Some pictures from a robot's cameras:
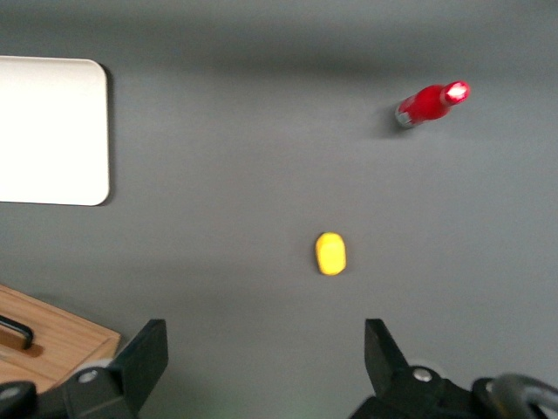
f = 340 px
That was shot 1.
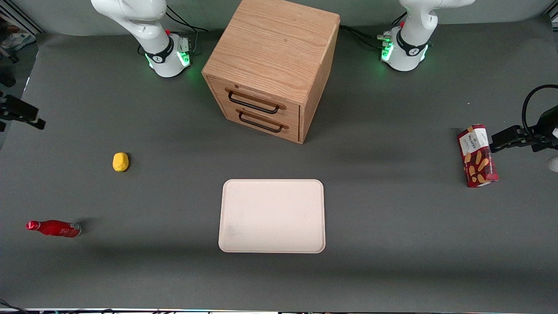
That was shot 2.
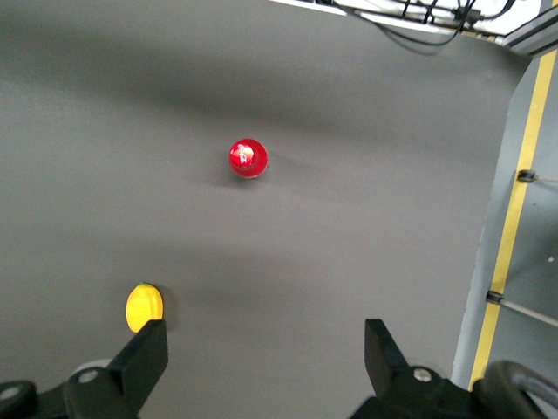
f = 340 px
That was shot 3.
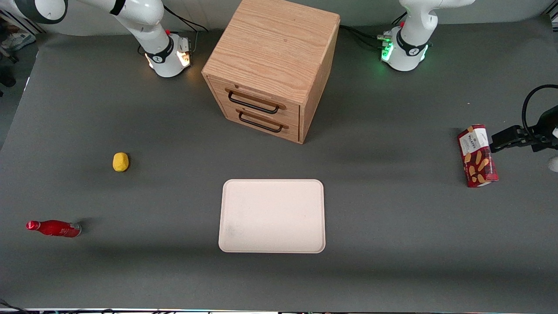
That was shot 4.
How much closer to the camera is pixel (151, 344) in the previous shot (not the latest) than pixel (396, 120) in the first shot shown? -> 0.487m
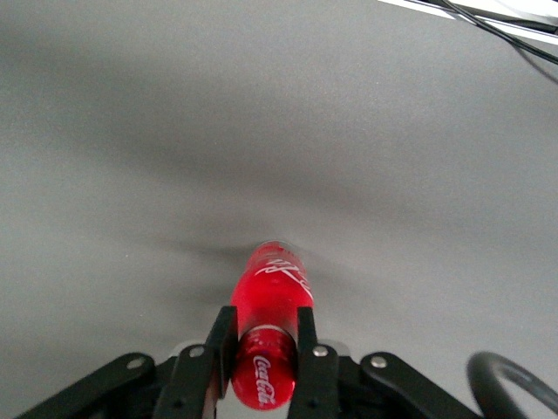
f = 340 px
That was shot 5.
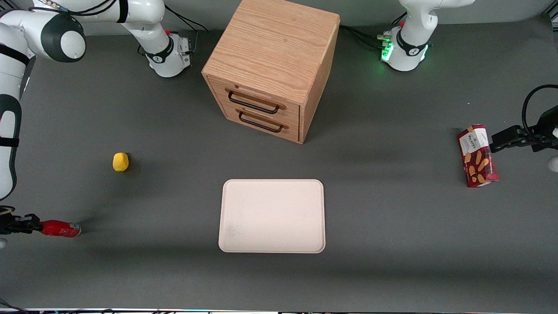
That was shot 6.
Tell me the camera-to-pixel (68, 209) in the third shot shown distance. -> 0.542m
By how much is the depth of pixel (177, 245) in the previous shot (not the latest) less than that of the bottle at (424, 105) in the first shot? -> 0.183m
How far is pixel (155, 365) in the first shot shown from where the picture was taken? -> 0.129m
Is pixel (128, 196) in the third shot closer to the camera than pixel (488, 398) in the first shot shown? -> nope
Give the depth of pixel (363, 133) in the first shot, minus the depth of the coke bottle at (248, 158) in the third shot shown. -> 0.247m
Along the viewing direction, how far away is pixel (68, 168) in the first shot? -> 0.633m
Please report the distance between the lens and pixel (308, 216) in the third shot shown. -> 0.557m
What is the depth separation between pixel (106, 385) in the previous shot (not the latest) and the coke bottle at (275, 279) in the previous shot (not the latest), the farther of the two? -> 0.096m
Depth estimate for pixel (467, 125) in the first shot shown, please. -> 0.609m
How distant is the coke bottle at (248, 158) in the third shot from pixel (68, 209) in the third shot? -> 0.361m
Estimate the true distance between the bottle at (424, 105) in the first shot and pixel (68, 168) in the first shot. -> 0.636m
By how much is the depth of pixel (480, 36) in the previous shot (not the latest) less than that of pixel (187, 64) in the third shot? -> 0.230m
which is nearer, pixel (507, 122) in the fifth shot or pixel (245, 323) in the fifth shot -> pixel (245, 323) in the fifth shot
